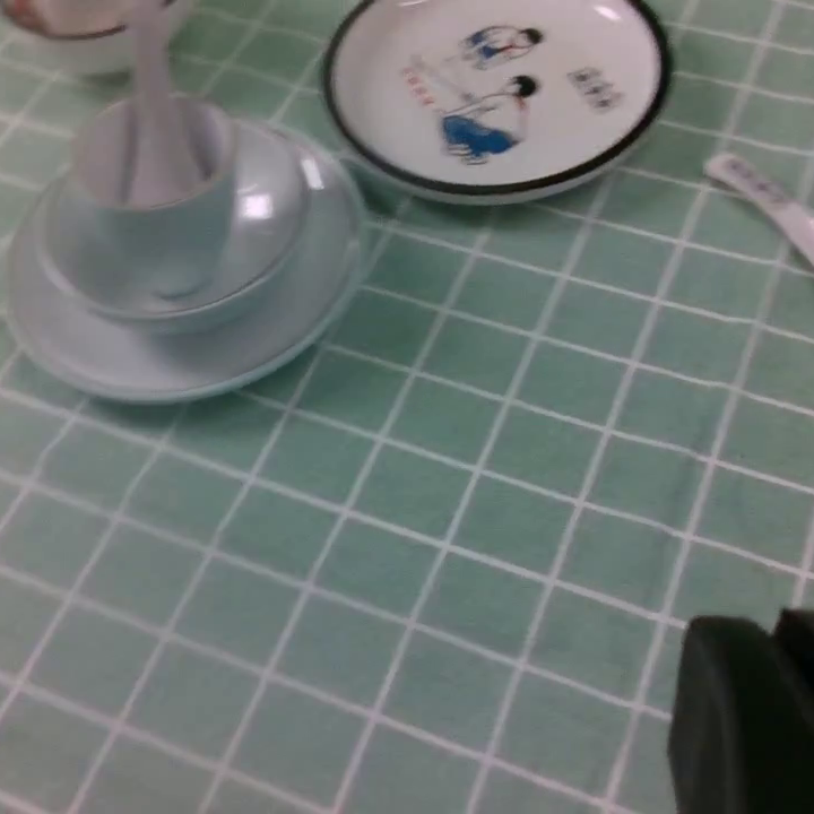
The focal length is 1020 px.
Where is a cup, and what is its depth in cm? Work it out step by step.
Location: (133, 244)
Edge pixels: (65, 178), (230, 234)
Span in the image = sqrt((230 - 65)**2 + (234 - 178)**2) = 174 px
Physical span ~ 7.4 cm
Depth = focal length * physical span / span in the image = 1020 * 7.4 / 174 = 43.4 cm
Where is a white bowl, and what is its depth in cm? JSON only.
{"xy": [88, 54], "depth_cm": 56.2}
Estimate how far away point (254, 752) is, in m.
0.410
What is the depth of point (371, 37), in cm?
59.9
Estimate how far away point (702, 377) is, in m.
0.487
